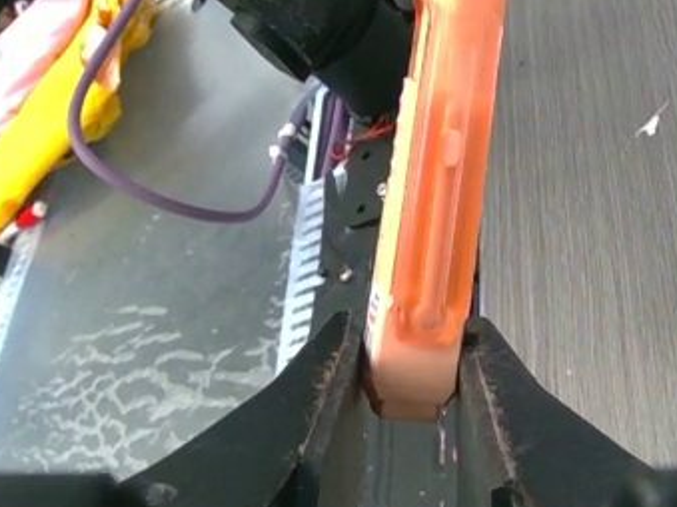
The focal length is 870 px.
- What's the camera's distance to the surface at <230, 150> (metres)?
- Depth: 0.661 m.
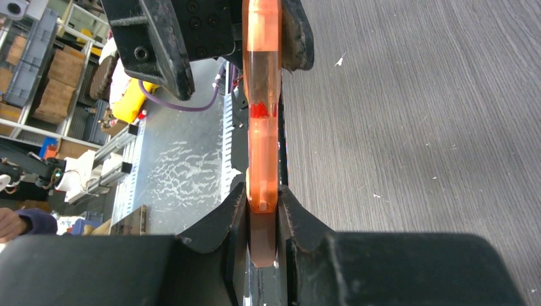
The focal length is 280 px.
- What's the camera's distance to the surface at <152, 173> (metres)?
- Depth: 0.652 m.
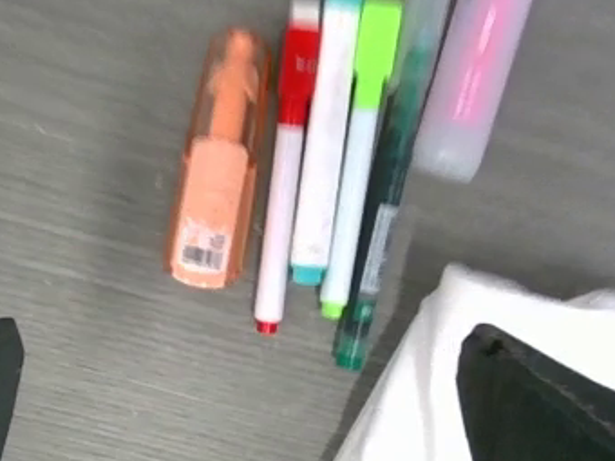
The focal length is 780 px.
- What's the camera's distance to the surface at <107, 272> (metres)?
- Depth: 0.267 m.
